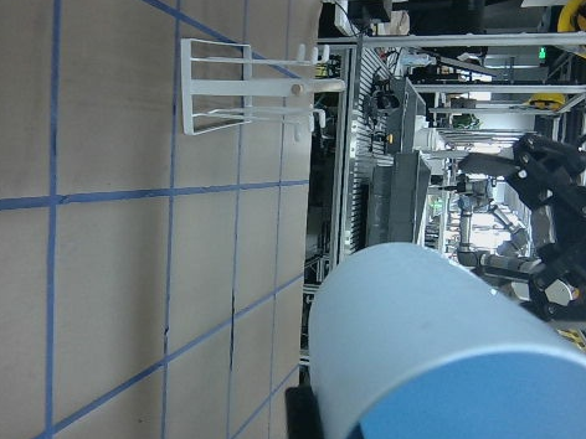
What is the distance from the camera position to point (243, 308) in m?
1.08

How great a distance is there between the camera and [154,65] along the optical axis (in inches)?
28.21

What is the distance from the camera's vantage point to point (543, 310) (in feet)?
1.24

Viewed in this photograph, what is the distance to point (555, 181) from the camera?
1.364 feet

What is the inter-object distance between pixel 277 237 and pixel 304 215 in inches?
8.14

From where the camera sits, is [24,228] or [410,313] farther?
[24,228]

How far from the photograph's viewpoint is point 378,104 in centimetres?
219.0

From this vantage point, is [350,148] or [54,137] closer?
[54,137]

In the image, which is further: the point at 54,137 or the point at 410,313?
the point at 54,137

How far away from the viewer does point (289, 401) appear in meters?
0.15

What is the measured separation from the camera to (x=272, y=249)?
1220 mm

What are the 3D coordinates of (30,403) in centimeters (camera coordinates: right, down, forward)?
(-25.4, 17.9, 54.9)

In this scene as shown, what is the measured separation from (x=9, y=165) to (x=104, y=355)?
264mm

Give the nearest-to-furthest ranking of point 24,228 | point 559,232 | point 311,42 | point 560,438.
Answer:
point 560,438, point 559,232, point 24,228, point 311,42

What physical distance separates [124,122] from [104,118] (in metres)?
0.04

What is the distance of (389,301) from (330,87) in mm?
757

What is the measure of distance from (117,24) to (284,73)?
23.91 inches

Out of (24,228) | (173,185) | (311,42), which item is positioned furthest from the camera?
(311,42)

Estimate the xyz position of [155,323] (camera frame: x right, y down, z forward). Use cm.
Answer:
(-18.5, 14.0, 77.2)

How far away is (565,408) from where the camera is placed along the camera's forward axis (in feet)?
0.51

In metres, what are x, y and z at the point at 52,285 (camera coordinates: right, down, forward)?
(-0.240, 0.066, 0.568)

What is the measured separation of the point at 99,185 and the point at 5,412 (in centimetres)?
24.7

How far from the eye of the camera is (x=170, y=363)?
0.82 metres
